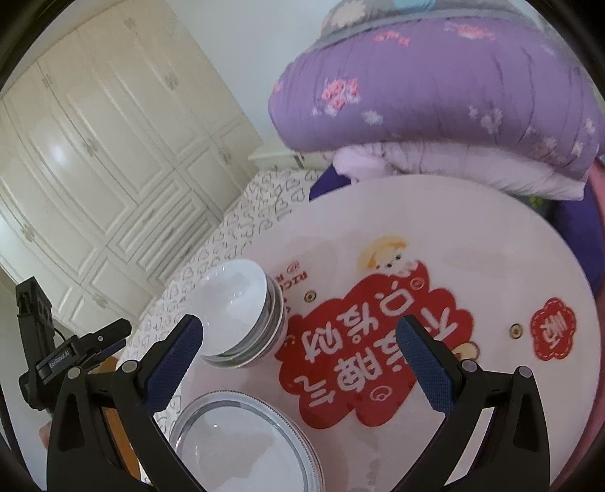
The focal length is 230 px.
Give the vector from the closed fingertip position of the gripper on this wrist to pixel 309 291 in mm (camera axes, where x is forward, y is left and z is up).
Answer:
(183, -13, -23)

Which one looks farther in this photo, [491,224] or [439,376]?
[491,224]

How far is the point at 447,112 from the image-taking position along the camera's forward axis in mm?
343

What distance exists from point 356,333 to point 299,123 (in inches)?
23.63

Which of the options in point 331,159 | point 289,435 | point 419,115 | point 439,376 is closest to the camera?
point 439,376

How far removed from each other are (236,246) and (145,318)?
83.8 centimetres

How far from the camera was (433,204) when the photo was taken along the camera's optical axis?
30.3cm

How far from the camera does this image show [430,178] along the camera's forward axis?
13.30 inches

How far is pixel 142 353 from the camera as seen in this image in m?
1.050

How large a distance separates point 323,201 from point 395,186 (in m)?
0.137

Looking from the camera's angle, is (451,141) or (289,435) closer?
(289,435)

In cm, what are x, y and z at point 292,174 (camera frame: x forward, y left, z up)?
(139.4, 3.4, 45.0)

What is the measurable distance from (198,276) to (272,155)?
3.007ft

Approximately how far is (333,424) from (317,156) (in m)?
1.251

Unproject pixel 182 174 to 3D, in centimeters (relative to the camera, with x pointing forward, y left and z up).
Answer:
(163.0, 92.2, 58.0)

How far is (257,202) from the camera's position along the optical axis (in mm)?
1478

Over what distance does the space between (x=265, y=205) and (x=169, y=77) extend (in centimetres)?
140.7

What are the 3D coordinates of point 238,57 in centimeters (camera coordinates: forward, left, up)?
(130.0, 46.1, 145.7)

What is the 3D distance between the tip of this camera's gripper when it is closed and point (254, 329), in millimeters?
93

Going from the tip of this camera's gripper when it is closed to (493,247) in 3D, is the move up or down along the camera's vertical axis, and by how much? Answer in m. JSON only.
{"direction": "up", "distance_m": 0.037}

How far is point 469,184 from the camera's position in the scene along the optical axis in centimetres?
29.0

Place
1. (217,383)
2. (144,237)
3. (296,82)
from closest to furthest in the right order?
(217,383), (296,82), (144,237)

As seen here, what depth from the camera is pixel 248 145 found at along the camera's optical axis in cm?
197.2

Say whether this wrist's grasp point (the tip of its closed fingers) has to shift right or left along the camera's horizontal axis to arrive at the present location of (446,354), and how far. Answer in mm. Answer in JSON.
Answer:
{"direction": "right", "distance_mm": 54}

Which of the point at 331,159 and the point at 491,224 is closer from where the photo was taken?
the point at 491,224

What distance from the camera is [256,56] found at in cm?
122.9

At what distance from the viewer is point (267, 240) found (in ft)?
1.407
